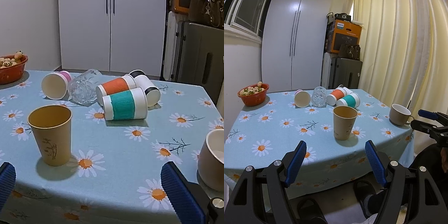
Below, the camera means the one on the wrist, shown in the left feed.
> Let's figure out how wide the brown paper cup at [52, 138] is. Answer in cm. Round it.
roughly 6 cm
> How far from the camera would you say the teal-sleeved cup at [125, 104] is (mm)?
roughly 388 mm
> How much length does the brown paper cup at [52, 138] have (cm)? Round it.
roughly 10 cm
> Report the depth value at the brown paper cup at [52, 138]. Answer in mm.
roughly 270 mm
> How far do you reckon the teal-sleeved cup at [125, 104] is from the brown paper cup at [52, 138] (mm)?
roughly 185 mm
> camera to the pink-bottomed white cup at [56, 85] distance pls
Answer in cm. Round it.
roughly 50 cm
